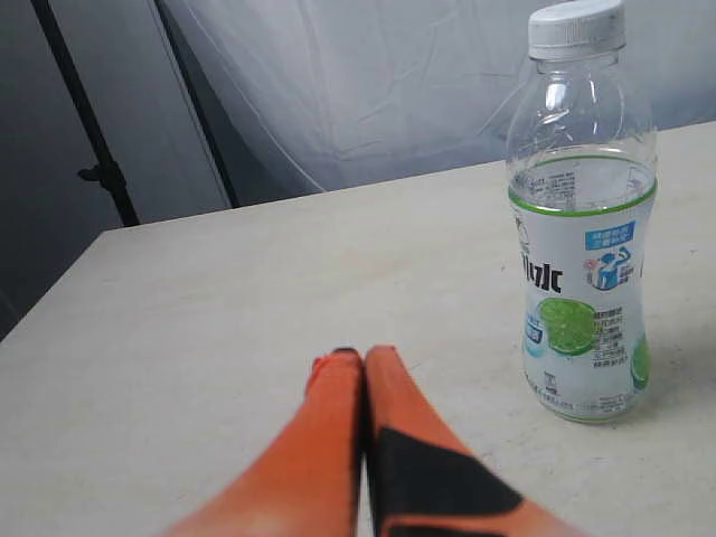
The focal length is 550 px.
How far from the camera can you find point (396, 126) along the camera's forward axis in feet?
2.62

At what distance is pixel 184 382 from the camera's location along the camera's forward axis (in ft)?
1.47

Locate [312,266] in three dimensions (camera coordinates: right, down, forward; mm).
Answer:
(-45, 24, 571)

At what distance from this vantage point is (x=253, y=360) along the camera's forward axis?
1.487 ft

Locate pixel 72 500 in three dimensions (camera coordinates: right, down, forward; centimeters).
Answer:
(-18.6, 16.8, 36.5)

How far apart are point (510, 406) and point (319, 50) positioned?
0.56m

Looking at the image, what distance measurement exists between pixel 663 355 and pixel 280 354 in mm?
282

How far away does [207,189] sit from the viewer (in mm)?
995

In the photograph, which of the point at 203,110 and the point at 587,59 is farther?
the point at 203,110

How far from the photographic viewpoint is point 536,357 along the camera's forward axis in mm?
341

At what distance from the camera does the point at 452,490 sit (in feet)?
0.22

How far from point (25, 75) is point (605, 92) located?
1.03m

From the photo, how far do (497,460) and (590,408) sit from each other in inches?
2.48

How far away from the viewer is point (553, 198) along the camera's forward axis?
0.902ft

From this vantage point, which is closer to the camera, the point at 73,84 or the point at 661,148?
the point at 661,148

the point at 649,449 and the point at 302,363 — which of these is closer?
the point at 649,449

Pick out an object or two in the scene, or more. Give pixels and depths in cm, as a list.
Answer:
- dark stand (96, 134): 80.8 cm

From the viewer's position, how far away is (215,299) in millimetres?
553
